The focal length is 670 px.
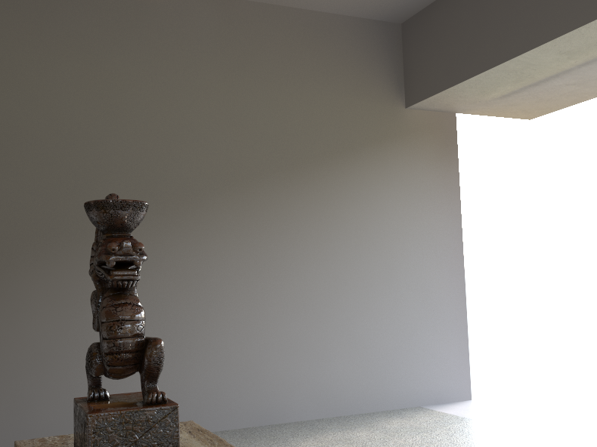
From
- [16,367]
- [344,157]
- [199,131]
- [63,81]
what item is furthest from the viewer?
[344,157]

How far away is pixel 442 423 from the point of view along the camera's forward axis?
14.5 ft

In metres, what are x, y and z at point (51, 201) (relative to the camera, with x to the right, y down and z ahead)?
(-1.53, -0.14, 4.13)

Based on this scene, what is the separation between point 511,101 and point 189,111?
249cm

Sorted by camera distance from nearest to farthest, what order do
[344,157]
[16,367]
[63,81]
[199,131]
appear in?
[16,367]
[63,81]
[199,131]
[344,157]

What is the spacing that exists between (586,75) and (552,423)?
7.71 ft

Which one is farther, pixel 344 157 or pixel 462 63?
pixel 344 157

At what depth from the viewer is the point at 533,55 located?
4.19 meters

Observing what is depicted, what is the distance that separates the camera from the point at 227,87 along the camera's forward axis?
4.70 m

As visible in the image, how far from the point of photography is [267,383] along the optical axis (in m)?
4.59

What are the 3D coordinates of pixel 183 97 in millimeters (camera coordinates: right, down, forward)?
(-781, -852, 4559)

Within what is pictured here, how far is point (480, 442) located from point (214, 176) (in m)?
2.39

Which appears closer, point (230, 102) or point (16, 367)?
point (16, 367)

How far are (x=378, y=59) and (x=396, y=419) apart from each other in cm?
271

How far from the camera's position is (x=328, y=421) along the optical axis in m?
4.61

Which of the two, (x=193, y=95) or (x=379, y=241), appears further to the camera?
(x=379, y=241)

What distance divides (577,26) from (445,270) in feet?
7.09

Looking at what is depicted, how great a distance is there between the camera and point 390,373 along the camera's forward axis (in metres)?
5.01

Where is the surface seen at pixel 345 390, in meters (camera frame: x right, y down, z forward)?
(0.34, 1.21, 4.83)

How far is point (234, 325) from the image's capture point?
4.54 metres

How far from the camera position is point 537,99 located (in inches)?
204

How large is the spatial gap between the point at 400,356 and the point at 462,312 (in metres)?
0.68

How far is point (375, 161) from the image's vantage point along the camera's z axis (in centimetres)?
514
